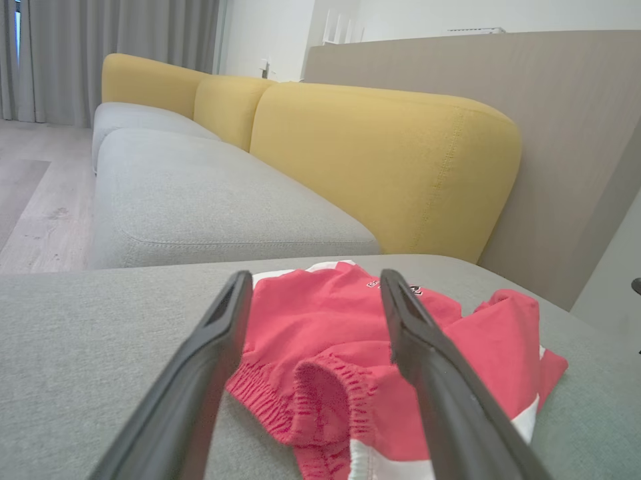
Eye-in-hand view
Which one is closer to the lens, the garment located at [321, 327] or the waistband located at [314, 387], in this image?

the waistband

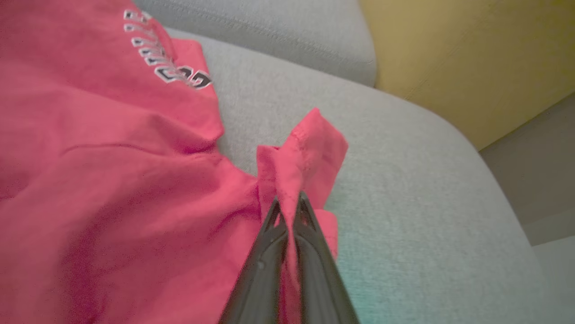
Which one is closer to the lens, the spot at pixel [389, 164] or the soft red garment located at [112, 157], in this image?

the soft red garment located at [112, 157]

